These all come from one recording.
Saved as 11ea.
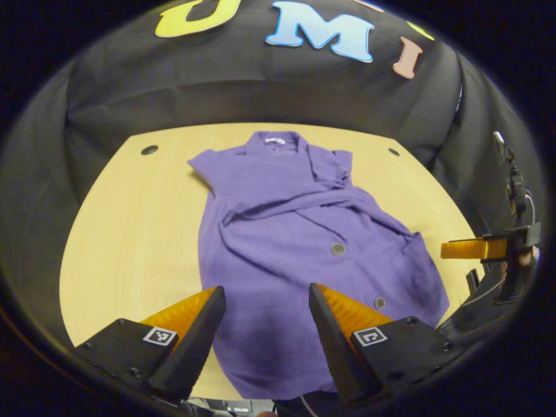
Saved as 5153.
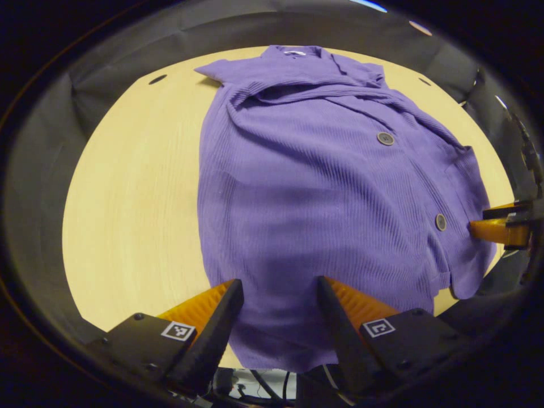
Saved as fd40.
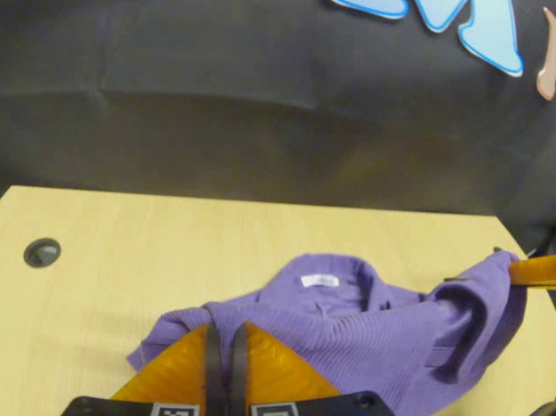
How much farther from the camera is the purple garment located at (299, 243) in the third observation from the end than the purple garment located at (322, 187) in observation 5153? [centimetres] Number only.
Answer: 12.6
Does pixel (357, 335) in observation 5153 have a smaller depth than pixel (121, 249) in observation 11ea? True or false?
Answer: True
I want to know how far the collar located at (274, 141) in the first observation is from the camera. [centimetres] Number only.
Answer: 49.3
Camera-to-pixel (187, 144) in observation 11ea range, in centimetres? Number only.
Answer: 47.5
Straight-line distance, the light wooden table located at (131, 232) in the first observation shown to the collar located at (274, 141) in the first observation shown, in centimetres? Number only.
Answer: 43.8
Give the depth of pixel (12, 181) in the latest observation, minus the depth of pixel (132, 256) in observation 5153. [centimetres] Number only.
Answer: 22.0
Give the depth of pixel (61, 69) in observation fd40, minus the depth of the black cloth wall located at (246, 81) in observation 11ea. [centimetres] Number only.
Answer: -18.4
